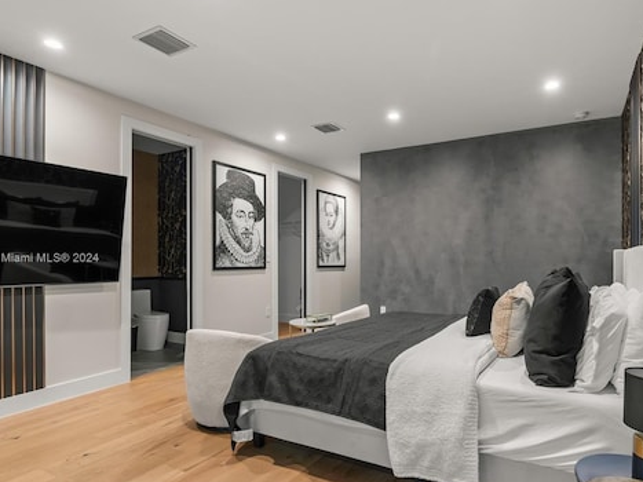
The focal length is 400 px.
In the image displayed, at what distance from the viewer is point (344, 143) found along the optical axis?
5.51 metres

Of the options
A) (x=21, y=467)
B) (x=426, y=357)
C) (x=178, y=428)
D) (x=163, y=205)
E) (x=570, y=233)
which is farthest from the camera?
(x=163, y=205)

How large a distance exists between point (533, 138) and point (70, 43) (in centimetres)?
456

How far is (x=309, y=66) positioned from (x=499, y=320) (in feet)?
8.14

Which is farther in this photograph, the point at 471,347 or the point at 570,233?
the point at 570,233

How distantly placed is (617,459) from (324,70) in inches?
127

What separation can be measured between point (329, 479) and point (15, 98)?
3.66m

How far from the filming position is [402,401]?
6.26ft

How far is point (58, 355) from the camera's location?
3600mm

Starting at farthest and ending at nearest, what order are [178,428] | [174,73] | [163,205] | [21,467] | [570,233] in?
[163,205] > [570,233] > [174,73] > [178,428] > [21,467]

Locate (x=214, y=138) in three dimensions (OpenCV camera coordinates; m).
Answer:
(-1.29, -1.25, 5.14)

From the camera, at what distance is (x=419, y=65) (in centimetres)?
323

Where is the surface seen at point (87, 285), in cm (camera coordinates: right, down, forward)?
(-207, 41, 381)

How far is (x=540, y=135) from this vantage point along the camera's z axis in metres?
4.53

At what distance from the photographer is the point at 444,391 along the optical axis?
1816 mm

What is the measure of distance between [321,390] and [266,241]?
12.2 ft

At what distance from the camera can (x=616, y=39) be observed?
2.71m

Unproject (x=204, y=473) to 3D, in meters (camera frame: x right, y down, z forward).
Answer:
(-0.65, 1.31, 2.28)

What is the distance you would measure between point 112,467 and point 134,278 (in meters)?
3.62

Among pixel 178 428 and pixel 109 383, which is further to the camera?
pixel 109 383

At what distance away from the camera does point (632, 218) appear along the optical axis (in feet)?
10.6

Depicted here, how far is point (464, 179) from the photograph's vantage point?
5.02 meters

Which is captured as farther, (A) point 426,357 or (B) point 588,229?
(B) point 588,229
